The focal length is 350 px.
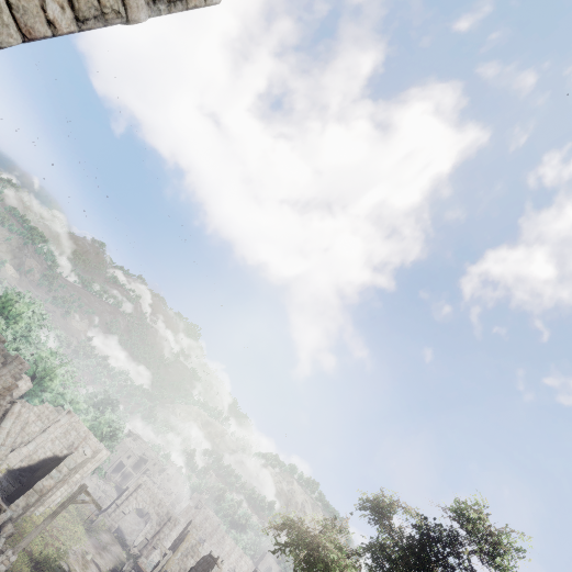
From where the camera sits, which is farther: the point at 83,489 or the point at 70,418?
the point at 70,418

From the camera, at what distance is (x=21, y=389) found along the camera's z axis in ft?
104

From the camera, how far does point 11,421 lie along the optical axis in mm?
26395

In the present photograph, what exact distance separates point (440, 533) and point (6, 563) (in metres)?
17.9

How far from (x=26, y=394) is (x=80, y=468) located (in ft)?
52.3

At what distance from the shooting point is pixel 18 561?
17.0 m

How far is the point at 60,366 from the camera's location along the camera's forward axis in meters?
37.4

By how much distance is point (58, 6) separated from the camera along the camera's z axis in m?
3.97

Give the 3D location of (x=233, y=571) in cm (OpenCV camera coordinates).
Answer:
(-1186, 6286, 7433)

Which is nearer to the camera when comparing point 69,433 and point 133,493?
point 69,433

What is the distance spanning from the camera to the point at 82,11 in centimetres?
416

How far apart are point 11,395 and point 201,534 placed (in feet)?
192

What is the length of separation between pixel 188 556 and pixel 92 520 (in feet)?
38.4

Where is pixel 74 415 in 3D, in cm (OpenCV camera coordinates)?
(-2033, 1246, 3215)

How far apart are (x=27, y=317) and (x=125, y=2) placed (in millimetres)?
50658

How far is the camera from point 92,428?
3762cm

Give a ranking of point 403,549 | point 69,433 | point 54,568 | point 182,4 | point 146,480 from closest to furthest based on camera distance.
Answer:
point 182,4, point 403,549, point 54,568, point 69,433, point 146,480

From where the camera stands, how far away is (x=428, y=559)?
10.9 m

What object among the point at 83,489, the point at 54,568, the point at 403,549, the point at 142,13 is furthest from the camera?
the point at 54,568

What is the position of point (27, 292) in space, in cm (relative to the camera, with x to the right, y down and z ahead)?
(-3473, 103, 4544)

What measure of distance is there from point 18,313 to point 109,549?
29.7 metres

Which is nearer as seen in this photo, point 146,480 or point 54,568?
point 54,568

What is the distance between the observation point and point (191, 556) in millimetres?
34912
